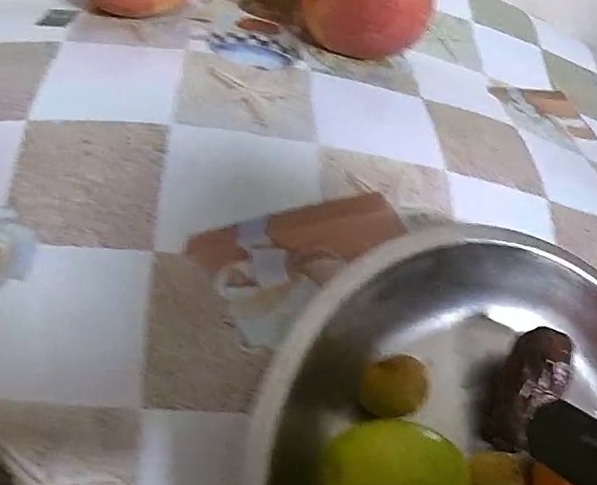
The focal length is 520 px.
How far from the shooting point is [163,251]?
0.199 meters

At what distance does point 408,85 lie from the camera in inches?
11.73

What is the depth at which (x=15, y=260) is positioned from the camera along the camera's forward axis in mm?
182

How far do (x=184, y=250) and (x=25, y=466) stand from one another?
10.1 centimetres

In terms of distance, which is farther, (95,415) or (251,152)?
(251,152)

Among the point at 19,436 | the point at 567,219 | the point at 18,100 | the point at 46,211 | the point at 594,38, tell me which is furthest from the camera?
the point at 594,38

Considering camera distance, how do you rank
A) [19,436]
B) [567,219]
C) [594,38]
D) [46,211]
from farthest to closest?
[594,38], [567,219], [46,211], [19,436]

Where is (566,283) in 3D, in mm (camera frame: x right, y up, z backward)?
(126, -14, -220)

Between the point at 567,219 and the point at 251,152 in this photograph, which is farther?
the point at 567,219

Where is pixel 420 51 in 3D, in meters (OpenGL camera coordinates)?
(0.081, 0.137, -0.336)

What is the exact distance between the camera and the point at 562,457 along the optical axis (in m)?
0.116

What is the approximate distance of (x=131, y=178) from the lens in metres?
0.210

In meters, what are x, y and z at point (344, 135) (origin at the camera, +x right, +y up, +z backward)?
(0.022, 0.054, -0.252)

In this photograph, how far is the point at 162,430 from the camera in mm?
165

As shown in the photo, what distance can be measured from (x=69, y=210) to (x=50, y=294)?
0.037 metres

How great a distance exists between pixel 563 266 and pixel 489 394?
0.231 ft

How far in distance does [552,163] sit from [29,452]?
1.032 feet

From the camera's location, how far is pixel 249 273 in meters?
0.204

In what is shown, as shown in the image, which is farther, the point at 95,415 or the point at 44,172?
the point at 44,172

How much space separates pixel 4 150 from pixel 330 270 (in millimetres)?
155

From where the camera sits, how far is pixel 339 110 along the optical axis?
0.262 metres

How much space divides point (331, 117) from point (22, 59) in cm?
16.6

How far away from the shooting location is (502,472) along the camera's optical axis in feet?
0.540
